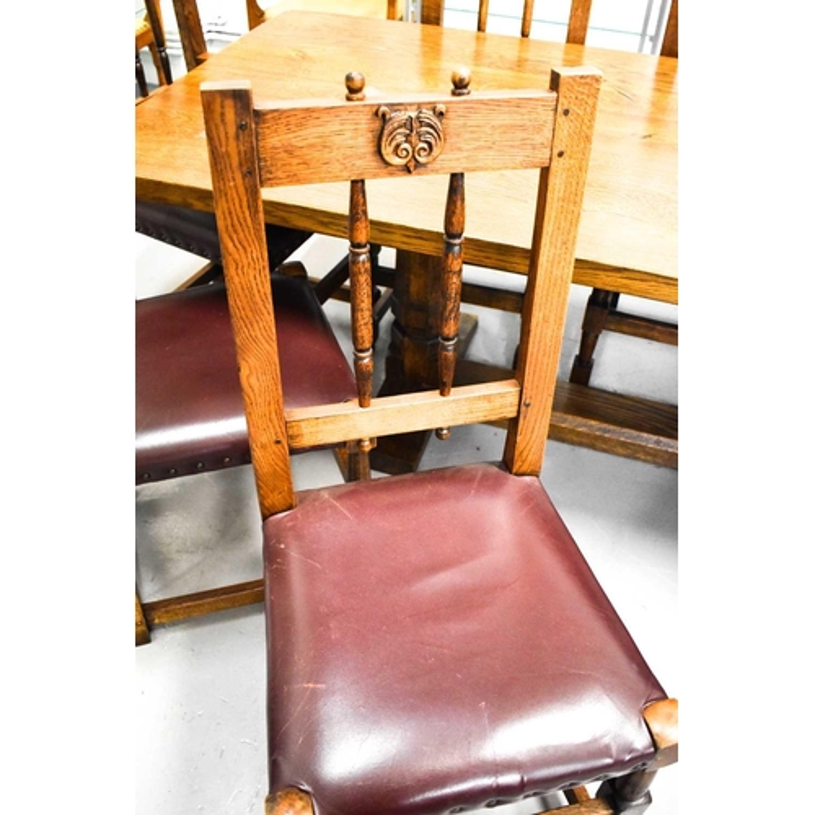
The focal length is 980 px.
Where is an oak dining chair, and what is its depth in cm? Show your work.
Position in the image: (214, 401)
Edges: (142, 643), (273, 248)
Apparent span = √((273 - 142)² + (643 - 248)²) = 416 px
Actual span ≈ 67.7 cm
Depth = focal length × actual span / apparent span = 980 × 67.7 / 416 = 159.5 cm
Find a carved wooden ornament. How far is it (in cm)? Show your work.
Position in the image: (411, 136)
Edges: (380, 142), (442, 129)
Apparent span = √((442 - 380)² + (142 - 129)²) = 63 px
Actual span ≈ 7.1 cm
Depth = focal length × actual span / apparent span = 980 × 7.1 / 63 = 110.4 cm
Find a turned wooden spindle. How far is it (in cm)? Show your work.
Position in the image: (359, 277)
Edges: (352, 72), (365, 453)
Apparent span = √((365 - 352)² + (453 - 72)²) = 381 px
Actual span ≈ 47.0 cm
Depth = focal length × actual span / apparent span = 980 × 47.0 / 381 = 120.9 cm
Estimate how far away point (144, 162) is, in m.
1.55
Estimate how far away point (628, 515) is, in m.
2.16
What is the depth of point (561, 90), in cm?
110.8
